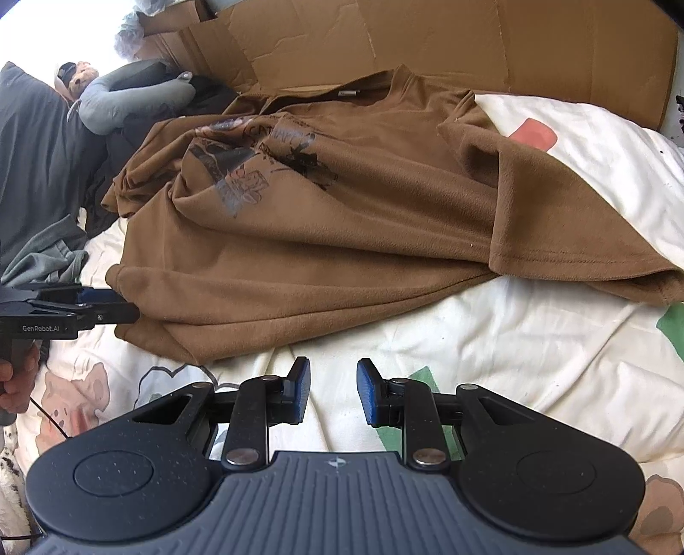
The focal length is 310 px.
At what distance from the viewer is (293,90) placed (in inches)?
21.20

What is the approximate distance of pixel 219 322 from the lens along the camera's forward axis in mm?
252

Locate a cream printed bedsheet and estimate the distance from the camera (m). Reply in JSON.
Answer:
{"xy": [491, 337], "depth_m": 0.193}

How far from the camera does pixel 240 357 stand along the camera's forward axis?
9.68 inches

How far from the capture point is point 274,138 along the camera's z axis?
0.964 ft

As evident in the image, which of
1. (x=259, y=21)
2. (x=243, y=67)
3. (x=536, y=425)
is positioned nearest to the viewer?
(x=536, y=425)

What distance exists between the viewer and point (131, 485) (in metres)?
0.04

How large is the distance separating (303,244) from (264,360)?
104 mm

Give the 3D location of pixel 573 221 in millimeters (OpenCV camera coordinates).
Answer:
(160, -46, 173)

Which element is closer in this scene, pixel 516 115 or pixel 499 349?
pixel 499 349

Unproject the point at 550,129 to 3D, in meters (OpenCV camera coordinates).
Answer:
(0.231, -0.175, 0.263)

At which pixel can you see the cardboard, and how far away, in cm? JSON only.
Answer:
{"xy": [470, 38], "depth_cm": 29.5}

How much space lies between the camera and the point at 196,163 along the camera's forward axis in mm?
295

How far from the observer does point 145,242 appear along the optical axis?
33.9 cm

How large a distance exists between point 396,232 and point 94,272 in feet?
1.50

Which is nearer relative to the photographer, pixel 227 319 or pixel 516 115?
pixel 227 319

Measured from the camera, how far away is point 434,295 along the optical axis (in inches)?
8.48

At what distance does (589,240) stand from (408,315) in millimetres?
142

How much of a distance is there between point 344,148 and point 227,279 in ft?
0.49
